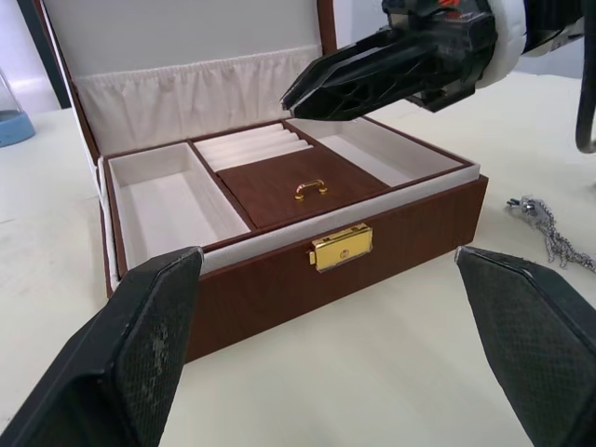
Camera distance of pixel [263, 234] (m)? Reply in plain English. Along the camera's viewing axis, pixel [263, 234] is 0.180 meters out.
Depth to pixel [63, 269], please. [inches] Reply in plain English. In this image, the depth of pixel [63, 269] is roughly 10.2 inches.
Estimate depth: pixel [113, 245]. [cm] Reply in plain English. Along the camera's viewing axis, pixel [113, 245] is 18.0 centimeters out.
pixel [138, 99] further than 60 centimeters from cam no
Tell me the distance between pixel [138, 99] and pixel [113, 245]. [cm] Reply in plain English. A string stretched from pixel [138, 99] to pixel [113, 245] would measure 16.8 centimeters.
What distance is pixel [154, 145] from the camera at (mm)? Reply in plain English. In camera coordinates, pixel [154, 145] has a depth of 312 millimeters.
